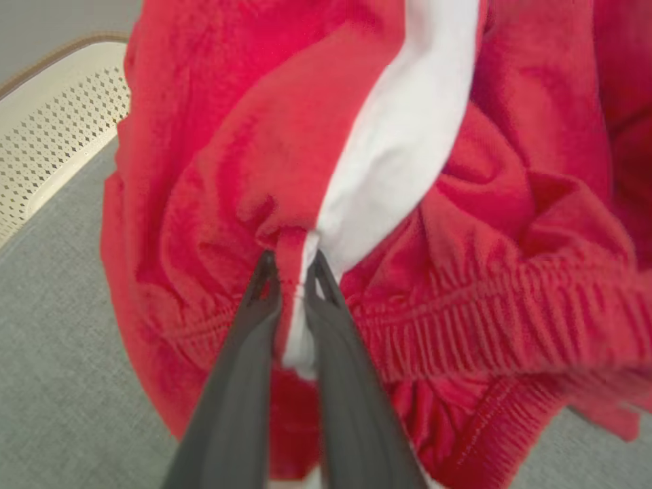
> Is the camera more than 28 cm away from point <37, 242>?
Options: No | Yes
No
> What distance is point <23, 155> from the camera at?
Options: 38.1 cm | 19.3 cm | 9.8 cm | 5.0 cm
38.1 cm
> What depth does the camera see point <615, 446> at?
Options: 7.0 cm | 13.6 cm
13.6 cm
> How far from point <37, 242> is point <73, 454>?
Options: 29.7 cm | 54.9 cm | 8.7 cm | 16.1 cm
8.7 cm
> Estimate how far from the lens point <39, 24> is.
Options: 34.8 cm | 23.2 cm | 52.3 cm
52.3 cm
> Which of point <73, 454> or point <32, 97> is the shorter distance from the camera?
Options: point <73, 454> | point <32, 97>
point <73, 454>
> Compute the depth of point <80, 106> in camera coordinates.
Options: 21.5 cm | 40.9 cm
40.9 cm
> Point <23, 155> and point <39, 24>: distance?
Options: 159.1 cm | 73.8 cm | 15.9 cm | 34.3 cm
34.3 cm
